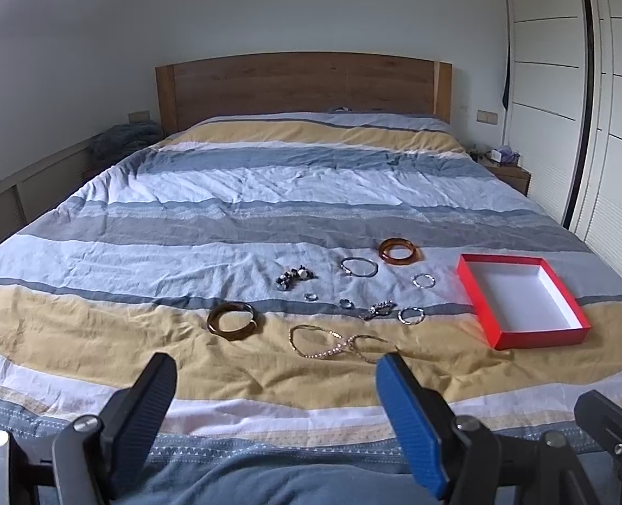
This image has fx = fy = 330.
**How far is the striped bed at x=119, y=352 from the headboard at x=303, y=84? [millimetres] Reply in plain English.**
In the real scene, the striped bed at x=119, y=352 and the headboard at x=303, y=84 are separated by 1853 millimetres, point to point.

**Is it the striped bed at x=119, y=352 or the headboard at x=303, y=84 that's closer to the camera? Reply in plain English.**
The striped bed at x=119, y=352 and the headboard at x=303, y=84 differ in depth, and the closer of them is the striped bed.

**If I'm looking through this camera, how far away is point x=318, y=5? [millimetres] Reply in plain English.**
The estimated depth of point x=318, y=5 from the camera is 1628 millimetres.

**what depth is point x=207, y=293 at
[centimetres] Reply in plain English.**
The estimated depth of point x=207, y=293 from the camera is 51.7 centimetres.

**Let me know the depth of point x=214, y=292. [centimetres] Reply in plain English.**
Seen from the camera, point x=214, y=292 lies at a depth of 51.9 centimetres.

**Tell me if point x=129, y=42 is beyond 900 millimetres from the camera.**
Yes

